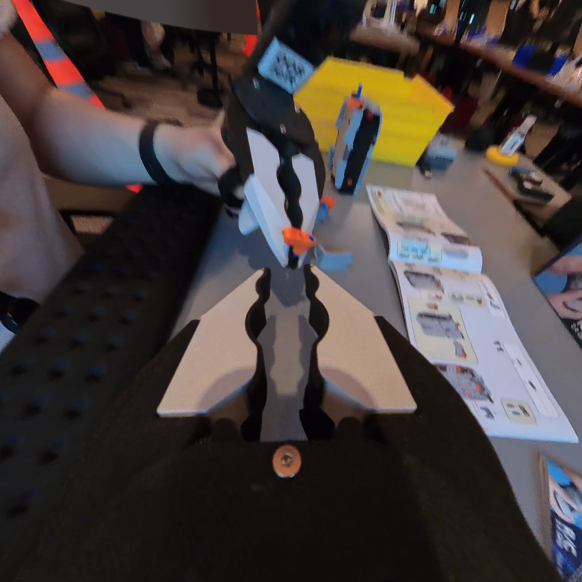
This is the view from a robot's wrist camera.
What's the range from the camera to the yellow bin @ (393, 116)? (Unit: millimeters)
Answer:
421
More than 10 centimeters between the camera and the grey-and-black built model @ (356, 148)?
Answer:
yes
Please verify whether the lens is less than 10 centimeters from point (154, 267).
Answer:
no
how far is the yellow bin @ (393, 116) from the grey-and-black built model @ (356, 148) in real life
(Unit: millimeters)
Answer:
160
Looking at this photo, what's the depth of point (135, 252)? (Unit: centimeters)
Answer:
23.1
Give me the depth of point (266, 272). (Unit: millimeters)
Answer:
127
